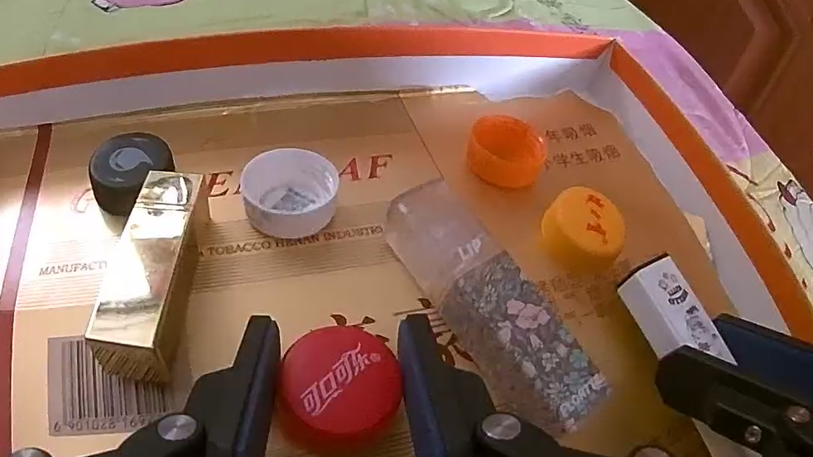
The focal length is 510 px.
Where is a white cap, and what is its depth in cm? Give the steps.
Position in the image: (289, 192)
Opposite edges: (240, 194), (338, 194)
Apparent size = 338 - 240 = 98 px
Actual size ≈ 3.0 cm
Depth = focal length × actual size / apparent size = 510 × 3.0 / 98 = 15.6 cm
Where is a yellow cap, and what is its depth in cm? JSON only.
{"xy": [583, 227], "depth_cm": 15.4}
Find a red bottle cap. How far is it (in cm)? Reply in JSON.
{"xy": [340, 392], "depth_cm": 11.1}
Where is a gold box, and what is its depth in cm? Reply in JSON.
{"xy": [148, 271], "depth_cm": 11.9}
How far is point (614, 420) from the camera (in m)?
0.125
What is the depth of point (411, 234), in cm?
14.0
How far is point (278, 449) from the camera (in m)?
0.114
